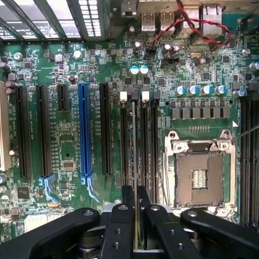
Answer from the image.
How far into the scene is the ram seen at column 134, row 140, counting from the camera?
[A] 53.5 centimeters
[B] 21.1 centimeters
[C] 85.2 centimeters
[D] 33.6 centimeters
[B] 21.1 centimeters
As seen in the photo, which lies farther from the camera: the point at column 223, row 68 or the point at column 122, row 210?
[A] the point at column 122, row 210
[B] the point at column 223, row 68
[B] the point at column 223, row 68
What's the distance from my viewpoint to the motherboard seen at column 68, row 123?
[A] 4.3 centimeters
[B] 12.5 centimeters
[C] 7.3 centimeters
[D] 21.4 centimeters
[D] 21.4 centimeters
Can you tell how far the point at column 201, row 145 is from the camera?
[A] 22.5 centimeters
[B] 39.5 centimeters
[A] 22.5 centimeters
If you measured from the camera, would the point at column 55, row 229 or the point at column 183, row 105 be closer?
[A] the point at column 55, row 229
[B] the point at column 183, row 105
[A] the point at column 55, row 229
Out of the point at column 85, row 66 and the point at column 130, row 242, which is closer in?
[A] the point at column 85, row 66
[B] the point at column 130, row 242
[B] the point at column 130, row 242
